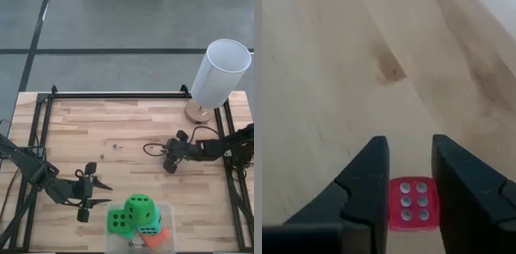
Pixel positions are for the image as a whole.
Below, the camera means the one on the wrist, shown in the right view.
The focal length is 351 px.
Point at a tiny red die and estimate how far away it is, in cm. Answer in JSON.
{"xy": [413, 203], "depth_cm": 9.8}
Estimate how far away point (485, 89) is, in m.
0.151
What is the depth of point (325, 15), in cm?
16.2
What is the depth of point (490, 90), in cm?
15.1
